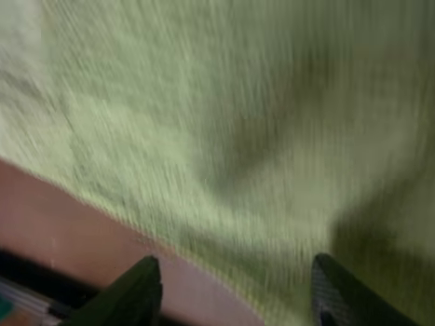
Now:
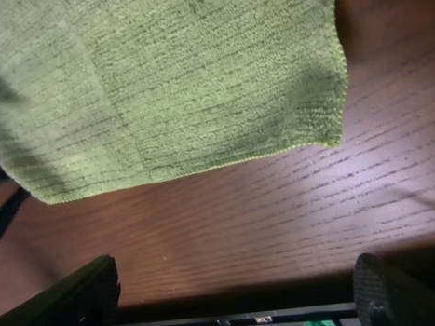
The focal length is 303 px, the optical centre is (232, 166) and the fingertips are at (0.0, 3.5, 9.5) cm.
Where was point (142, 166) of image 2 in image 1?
[71, 169]
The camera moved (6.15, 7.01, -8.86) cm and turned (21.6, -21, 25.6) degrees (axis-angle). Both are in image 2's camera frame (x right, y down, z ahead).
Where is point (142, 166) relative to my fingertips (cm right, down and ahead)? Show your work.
Match in image 1: (71, 169)
Lens distortion: small
Without the rotation = (71, 169) rotated by (-21.6, 21, -25.6) degrees = (225, 327)
Parallax in y = 327 − 166 = 161 px
Pixels from centre = 327 − 166 = 161 px
Depth = (focal length × move down − pixels from centre × move ahead) / parallax = (303 × 7.01 − 161 × (-8.86)) / 161 = (2124.03 − (-1426.46)) / 161 = 3550.49 / 161 = 22.1 cm
Right of the camera = (x − centre x) × depth / focal length = (142 − 232) × 22.1 / 303 = -6.6 cm
Down from the camera = (y − centre y) × depth / focal length = (166 − 166) × 22.1 / 303 = 0.0 cm
From the fingertips = (right, down, depth) − fingertips = (-6.6, 0.0, 22.1) − (0.0, 3.5, 9.5) = (-6.6, -3.5, 12.6) cm
If I closed now, would that point be between the fingertips? no
